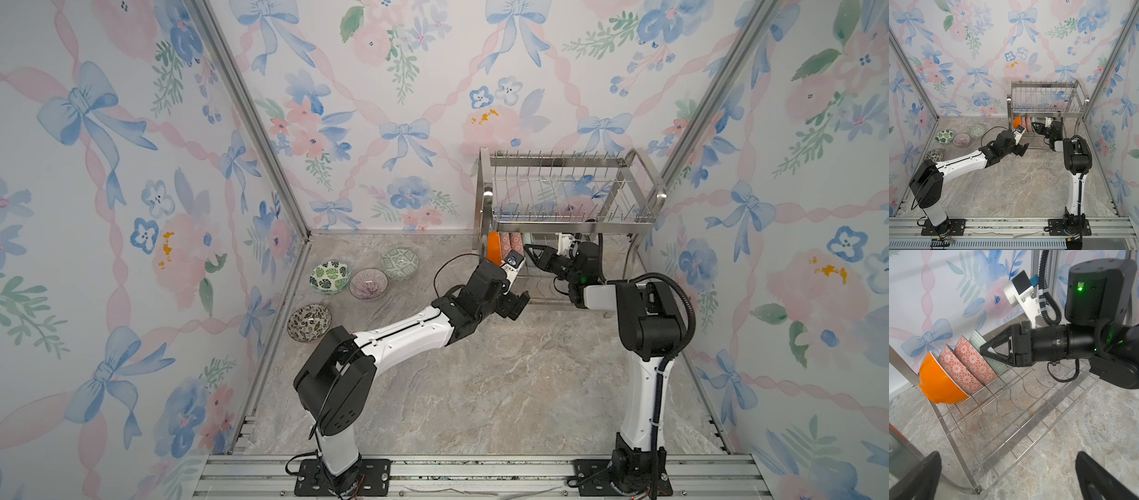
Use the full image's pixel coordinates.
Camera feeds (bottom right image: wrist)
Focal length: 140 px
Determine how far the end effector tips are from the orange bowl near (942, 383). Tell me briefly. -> The Euclidean distance from the gripper fingertips to the orange bowl near (942, 383) is 7.9in.
